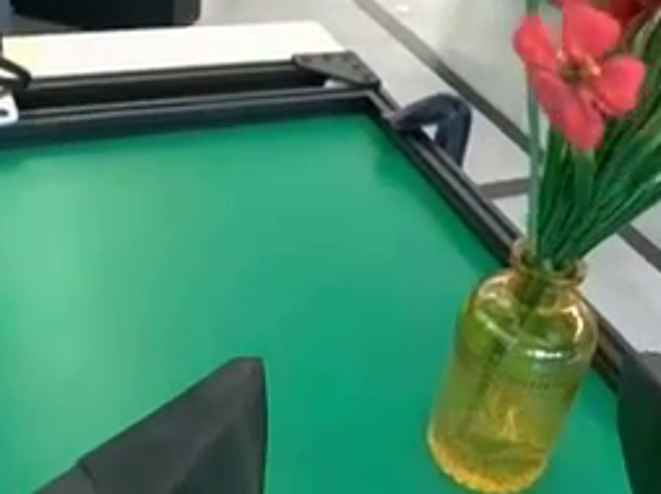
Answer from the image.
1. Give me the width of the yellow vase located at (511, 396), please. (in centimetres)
6.0 centimetres.
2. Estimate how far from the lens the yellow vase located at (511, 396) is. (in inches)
15.4 inches.
